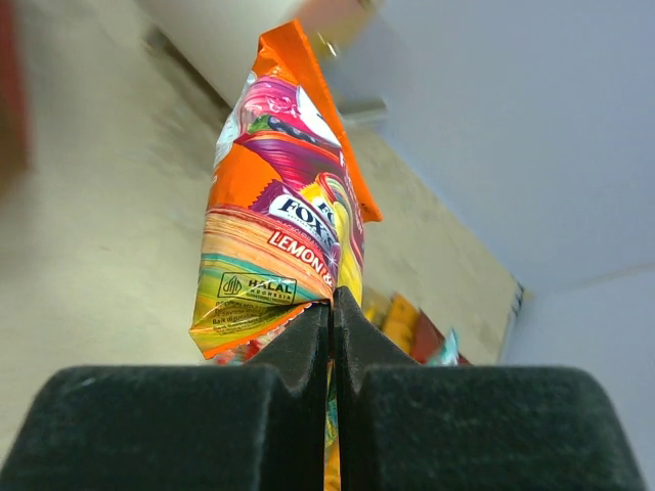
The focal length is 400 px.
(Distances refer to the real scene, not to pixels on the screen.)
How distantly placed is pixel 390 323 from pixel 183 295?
0.247m

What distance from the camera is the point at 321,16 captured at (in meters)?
0.360

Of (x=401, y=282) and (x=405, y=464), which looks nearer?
(x=405, y=464)

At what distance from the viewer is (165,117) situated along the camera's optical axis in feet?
1.503

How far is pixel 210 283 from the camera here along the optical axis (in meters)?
0.120

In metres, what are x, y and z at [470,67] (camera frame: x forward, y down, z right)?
(0.542, -0.250, 0.185)

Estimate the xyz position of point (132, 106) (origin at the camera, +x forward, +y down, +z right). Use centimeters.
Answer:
(44.1, -16.0, -22.3)

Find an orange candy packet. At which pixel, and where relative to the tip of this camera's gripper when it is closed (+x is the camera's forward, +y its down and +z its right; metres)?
(287, 205), offset (-0.018, -0.031, -0.014)

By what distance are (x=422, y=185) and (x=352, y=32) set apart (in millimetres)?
283

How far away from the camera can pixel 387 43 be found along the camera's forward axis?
569 millimetres

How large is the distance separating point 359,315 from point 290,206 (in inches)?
1.73

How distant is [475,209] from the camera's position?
2.247ft

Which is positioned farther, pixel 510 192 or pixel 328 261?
pixel 510 192

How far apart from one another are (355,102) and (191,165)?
267 mm

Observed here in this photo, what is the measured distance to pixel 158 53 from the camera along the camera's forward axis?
479mm

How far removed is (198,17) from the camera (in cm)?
36.5

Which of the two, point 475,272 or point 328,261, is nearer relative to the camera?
point 328,261

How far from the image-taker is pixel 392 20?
0.547 m
